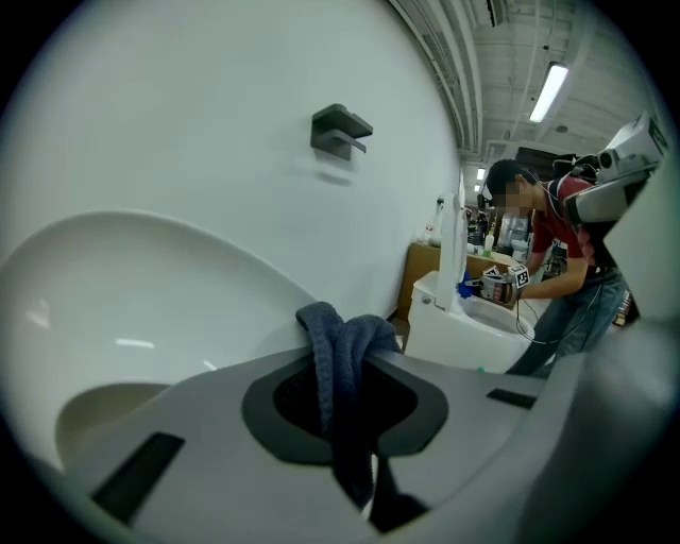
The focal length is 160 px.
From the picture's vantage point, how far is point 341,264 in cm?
59.8

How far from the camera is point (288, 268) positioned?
0.425m

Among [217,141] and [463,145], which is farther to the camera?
[463,145]

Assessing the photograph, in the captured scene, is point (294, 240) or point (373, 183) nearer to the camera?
point (294, 240)

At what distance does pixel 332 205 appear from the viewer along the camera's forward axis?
0.490 meters

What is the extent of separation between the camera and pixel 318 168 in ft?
1.356

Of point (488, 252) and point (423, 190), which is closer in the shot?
point (488, 252)

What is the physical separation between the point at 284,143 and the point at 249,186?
0.140 m

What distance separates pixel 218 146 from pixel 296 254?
0.317 metres

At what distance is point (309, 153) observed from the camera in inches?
14.88

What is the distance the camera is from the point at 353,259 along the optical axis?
2.137 feet

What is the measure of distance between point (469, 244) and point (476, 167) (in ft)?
15.676

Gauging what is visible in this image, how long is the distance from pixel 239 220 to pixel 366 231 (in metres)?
0.493

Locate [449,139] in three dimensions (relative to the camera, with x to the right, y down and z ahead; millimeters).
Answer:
(1792, -2110, 1916)

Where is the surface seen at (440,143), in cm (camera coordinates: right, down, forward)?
(116.9, -145.9, 143.1)

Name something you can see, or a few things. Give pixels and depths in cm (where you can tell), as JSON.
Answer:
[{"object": "cloth", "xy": [342, 362], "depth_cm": 8.0}, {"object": "lid", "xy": [150, 288]}]

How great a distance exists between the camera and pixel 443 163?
5.501 feet

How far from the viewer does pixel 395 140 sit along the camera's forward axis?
68.5cm
